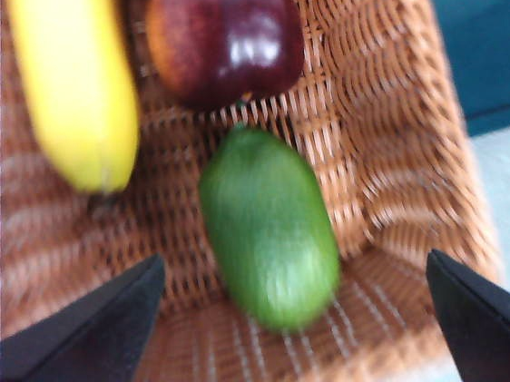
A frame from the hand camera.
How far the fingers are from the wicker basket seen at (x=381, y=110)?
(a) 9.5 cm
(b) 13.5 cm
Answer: (a)
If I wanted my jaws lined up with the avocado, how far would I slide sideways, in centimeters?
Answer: 1.1 cm to the left
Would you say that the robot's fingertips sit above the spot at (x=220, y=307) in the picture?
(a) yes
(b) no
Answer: (a)
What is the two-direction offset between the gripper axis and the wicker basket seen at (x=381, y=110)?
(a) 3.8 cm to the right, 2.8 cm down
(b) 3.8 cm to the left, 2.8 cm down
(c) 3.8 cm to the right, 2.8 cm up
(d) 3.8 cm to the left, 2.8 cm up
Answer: (c)
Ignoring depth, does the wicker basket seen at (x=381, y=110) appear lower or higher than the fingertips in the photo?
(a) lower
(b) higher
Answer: (b)
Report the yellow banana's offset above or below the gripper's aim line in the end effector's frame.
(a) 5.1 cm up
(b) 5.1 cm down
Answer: (a)
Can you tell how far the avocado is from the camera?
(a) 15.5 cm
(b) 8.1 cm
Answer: (a)
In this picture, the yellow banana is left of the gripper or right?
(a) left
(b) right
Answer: (a)
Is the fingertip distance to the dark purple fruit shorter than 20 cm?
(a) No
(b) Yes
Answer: (b)
